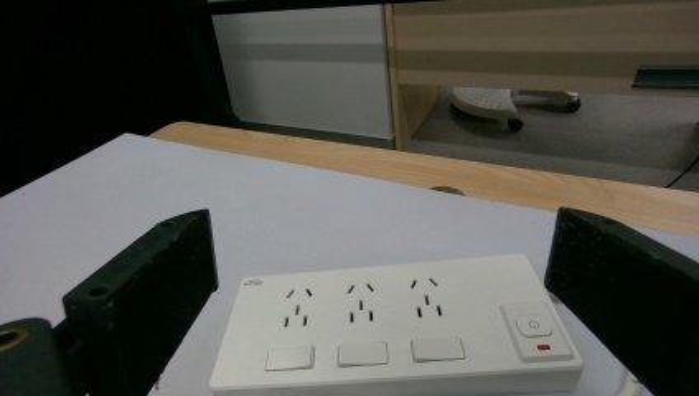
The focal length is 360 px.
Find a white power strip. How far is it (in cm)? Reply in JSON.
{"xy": [442, 327], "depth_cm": 21.9}
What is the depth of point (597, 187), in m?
0.370
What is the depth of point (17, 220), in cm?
43.8
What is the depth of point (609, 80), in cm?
116.2
